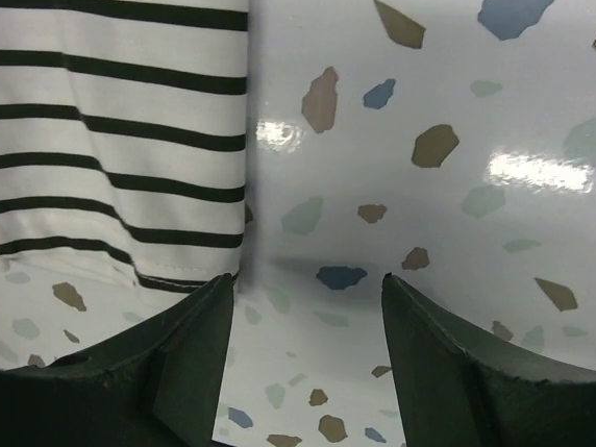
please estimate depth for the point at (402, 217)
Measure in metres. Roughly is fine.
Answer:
0.14 m
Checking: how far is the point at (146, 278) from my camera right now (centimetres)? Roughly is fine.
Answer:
17 cm
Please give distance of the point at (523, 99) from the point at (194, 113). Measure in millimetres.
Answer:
103 mm
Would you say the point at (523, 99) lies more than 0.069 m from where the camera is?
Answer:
Yes
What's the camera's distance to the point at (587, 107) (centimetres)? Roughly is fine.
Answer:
12 cm
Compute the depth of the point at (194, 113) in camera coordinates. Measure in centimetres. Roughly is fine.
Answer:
14 cm
